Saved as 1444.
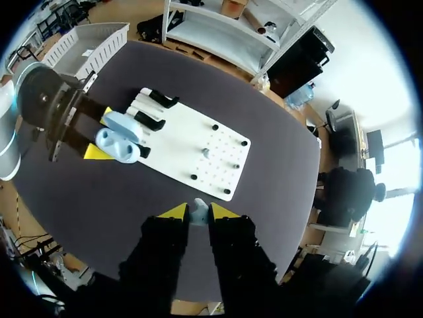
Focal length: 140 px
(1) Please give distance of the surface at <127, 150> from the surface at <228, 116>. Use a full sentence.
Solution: The actual distance between the surface at <127, 150> and the surface at <228, 116> is close to 27.2 centimeters.
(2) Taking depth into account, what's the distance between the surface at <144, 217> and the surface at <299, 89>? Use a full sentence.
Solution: The surface at <299, 89> lies at a distance from the surface at <144, 217> of about 177.6 centimeters.
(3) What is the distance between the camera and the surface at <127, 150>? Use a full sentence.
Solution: The estimated depth of the surface at <127, 150> from the camera is 12.4 centimeters.
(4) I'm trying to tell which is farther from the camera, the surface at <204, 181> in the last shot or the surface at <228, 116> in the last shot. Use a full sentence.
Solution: From the camera's viewpoint, the farther of the surface at <204, 181> in the last shot and the surface at <228, 116> in the last shot is the surface at <228, 116> in the last shot.
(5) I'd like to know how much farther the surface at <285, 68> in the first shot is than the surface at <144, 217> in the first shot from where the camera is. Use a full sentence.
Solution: The surface at <285, 68> in the first shot is more remote from the camera than the surface at <144, 217> in the first shot by 83.6 centimeters.
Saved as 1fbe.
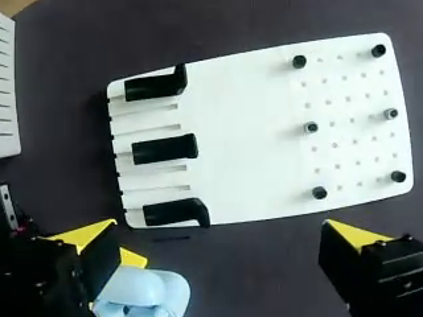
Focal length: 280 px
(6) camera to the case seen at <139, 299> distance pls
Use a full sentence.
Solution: Seen from the camera, the case seen at <139, 299> lies at a depth of 10.4 centimeters.
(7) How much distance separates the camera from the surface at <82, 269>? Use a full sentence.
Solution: The camera's distance to the surface at <82, 269> comes out to 7.9 centimeters.
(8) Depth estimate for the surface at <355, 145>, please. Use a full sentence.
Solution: The camera is separated from the surface at <355, 145> by 23.0 centimeters.
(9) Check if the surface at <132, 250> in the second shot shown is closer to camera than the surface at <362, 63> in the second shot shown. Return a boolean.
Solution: False
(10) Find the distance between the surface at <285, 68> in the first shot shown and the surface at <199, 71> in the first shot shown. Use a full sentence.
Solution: In the real scene, the surface at <285, 68> in the first shot shown and the surface at <199, 71> in the first shot shown are separated by 134.6 centimeters, point to point.
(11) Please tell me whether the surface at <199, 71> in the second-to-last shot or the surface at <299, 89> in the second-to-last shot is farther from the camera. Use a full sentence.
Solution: Measured from the camera, the farther of the surface at <199, 71> in the second-to-last shot and the surface at <299, 89> in the second-to-last shot is the surface at <299, 89> in the second-to-last shot.
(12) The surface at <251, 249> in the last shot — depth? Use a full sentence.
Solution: The surface at <251, 249> in the last shot has a depth from the camera of 26.8 centimeters.
